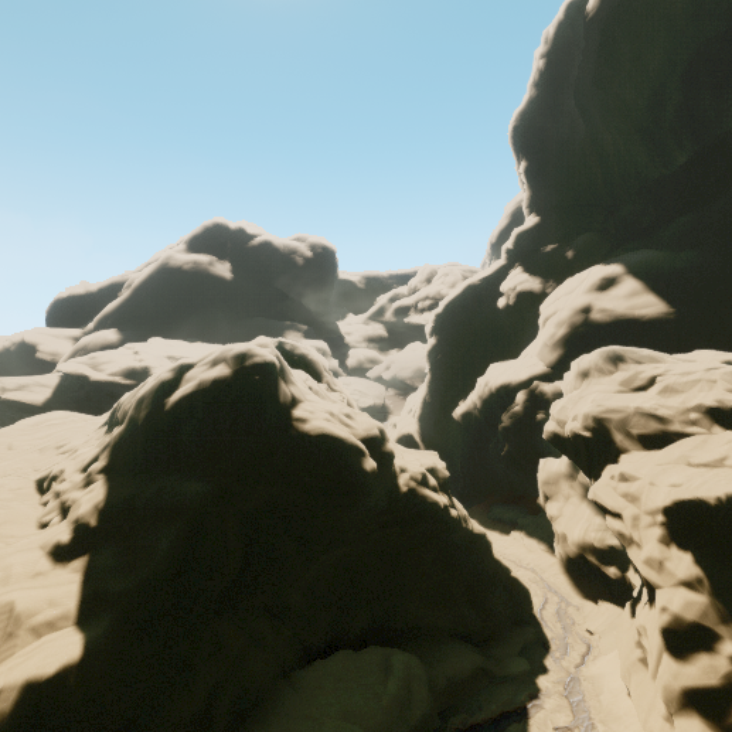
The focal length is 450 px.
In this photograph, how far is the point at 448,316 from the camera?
44.8 meters

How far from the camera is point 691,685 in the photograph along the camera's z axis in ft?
37.6

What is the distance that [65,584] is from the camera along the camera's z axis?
9.68 m

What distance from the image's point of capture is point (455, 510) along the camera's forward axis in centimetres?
1669

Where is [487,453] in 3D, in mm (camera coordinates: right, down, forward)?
(9580, 6970, 36438)

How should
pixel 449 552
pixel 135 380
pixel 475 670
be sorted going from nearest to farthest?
pixel 475 670
pixel 449 552
pixel 135 380

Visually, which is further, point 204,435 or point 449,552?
point 449,552

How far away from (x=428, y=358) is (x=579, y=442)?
26.9 meters

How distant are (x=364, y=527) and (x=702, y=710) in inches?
364

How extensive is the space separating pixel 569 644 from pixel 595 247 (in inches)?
1165

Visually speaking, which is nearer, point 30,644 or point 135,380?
point 30,644

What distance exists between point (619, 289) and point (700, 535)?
19.9m

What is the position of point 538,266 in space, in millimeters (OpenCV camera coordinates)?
(14858, -8578, 39723)

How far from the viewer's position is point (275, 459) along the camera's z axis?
38.2 feet

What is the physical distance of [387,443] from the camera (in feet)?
45.2

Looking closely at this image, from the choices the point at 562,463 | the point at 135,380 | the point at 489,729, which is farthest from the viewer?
the point at 135,380

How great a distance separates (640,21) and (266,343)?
37906mm

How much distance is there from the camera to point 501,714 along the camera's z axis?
13.9 meters

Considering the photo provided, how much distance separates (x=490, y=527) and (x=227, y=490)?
84.5ft

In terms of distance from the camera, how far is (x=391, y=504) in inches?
578

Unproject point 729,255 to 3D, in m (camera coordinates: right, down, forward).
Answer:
(21.61, -6.58, 27.77)

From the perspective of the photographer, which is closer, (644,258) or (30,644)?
(30,644)

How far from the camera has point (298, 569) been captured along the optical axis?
13.3 meters
